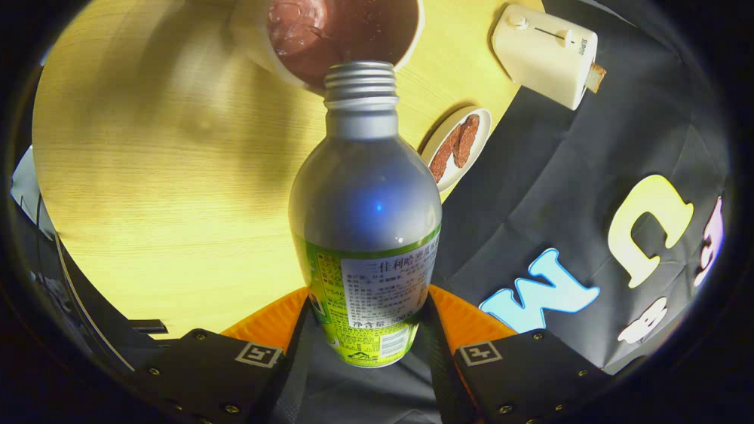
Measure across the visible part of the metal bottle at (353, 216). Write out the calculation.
Physical size: about 5.7 cm
Endpoints: (291, 231), (439, 196)
Size in pixels = sqrt((439 - 291)^2 + (231 - 196)^2) = 152 px
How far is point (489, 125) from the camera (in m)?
0.451
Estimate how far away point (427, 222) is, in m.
0.086
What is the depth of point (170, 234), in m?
0.199
